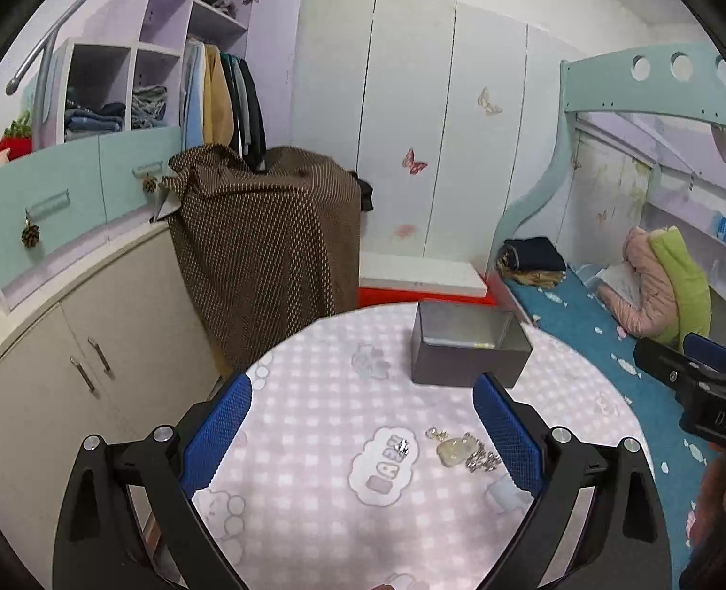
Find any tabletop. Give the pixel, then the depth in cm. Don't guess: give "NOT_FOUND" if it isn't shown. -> (314, 517), 19 cm
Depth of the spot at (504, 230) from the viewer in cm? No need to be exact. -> 138 cm
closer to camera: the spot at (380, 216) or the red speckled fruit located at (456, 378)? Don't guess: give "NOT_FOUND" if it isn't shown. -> NOT_FOUND
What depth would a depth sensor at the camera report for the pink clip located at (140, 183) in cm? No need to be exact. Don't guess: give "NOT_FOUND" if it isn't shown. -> NOT_FOUND
